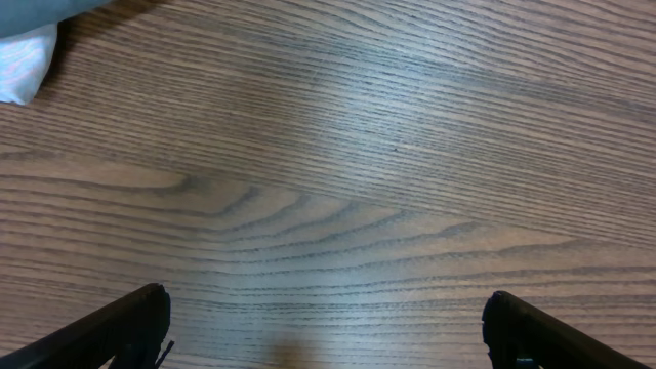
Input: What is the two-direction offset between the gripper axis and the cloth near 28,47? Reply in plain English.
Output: Go 14.2 centimeters to the left and 6.2 centimeters up.
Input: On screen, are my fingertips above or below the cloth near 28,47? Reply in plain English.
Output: The fingertips appear below the cloth near 28,47 in the shot.
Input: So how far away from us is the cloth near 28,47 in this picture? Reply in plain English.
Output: I'd say 15.6 centimeters.
